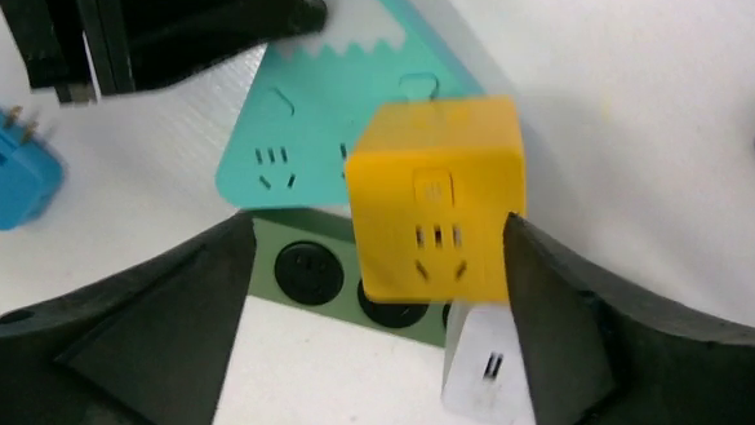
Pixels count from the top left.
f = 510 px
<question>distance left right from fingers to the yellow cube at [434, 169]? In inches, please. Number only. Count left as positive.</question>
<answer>-0.7</answer>
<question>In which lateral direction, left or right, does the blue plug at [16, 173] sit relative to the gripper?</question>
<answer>left</answer>
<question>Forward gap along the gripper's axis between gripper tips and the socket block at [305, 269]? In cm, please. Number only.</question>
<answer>4.2</answer>
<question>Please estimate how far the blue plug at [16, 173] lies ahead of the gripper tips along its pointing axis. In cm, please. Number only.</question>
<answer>9.5</answer>
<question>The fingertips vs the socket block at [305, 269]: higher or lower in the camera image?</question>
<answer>higher</answer>
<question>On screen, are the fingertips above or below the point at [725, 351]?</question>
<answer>above</answer>
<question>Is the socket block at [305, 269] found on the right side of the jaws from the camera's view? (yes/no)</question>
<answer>no</answer>
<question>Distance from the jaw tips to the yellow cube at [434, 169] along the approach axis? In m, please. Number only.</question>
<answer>0.022</answer>
